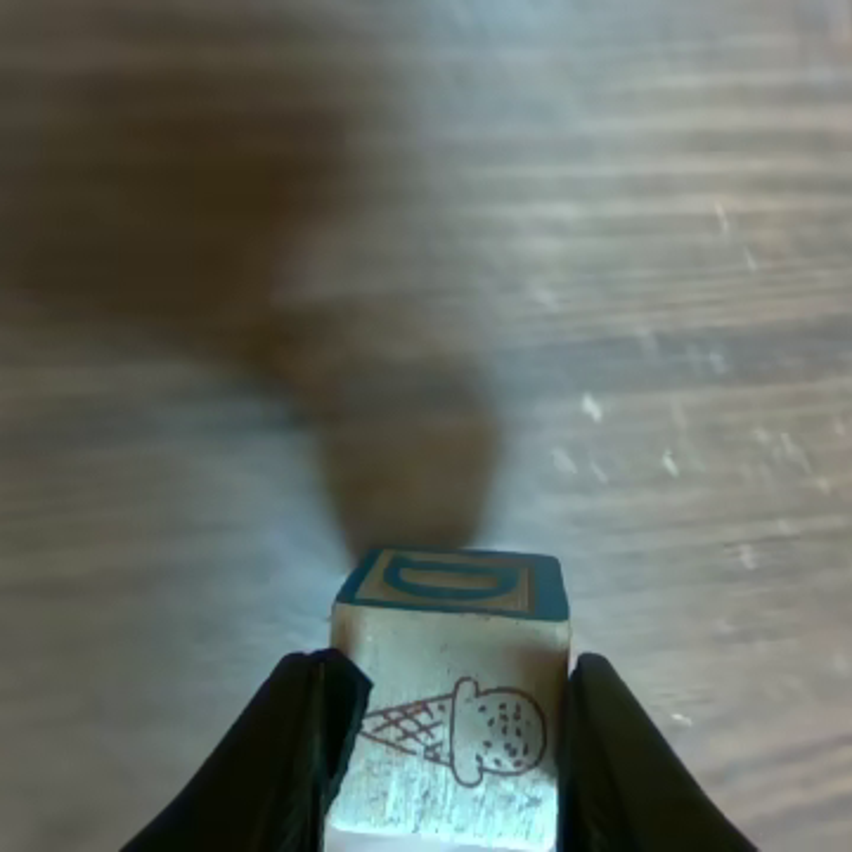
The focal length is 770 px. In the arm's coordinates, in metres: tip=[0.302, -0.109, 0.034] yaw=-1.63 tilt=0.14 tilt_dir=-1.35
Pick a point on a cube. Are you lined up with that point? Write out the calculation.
Cube: at (450, 696)
Where the gripper would land: (417, 699)
Error right in the image: about 0.004 m
Error up in the image: about 0.002 m
Image right, in the arm's axes = (cos(yaw), sin(yaw)) = (cos(-1.63), sin(-1.63)) = (-0.059, -0.998)
Image up, in the arm's axes = (-sin(yaw), cos(yaw)) = (0.998, -0.059)
Move = error right * image right + error up * image up = 0.004 * (-0.059, -0.998) + 0.002 * (0.998, -0.059) = (0.002, -0.004) m
New position = tip + move = (0.302, -0.109) + (0.002, -0.004) = (0.304, -0.113) m
Distance to move = sqrt(0.002^2 + (-0.004)^2) = 0.004 m
Lined up (within 0.02 m)? 0.004 < 0.02, so yes
